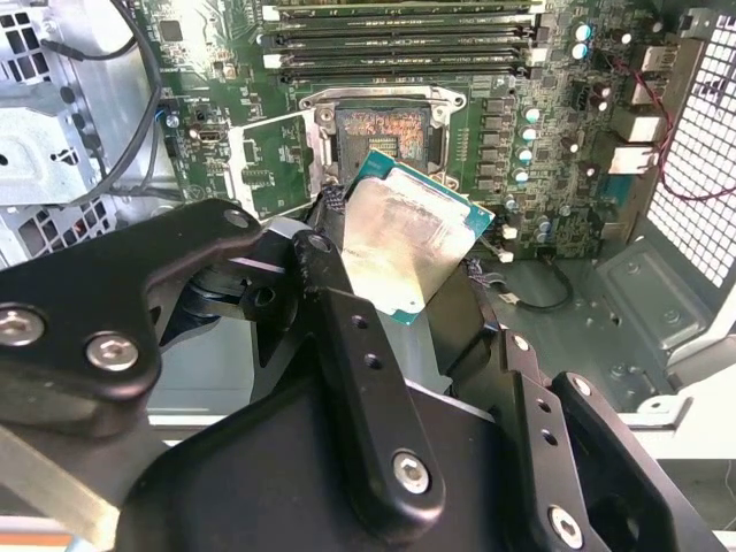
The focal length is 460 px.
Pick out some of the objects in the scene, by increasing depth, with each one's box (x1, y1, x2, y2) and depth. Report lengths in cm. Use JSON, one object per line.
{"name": "red cable", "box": [613, 60, 736, 202], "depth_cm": 26.1}
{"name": "black cable", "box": [40, 36, 137, 62], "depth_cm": 26.9}
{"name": "green computer motherboard", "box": [137, 0, 664, 258], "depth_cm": 27.9}
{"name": "black cable", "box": [500, 258, 574, 313], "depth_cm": 31.9}
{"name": "black cable", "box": [107, 121, 183, 201], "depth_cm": 33.5}

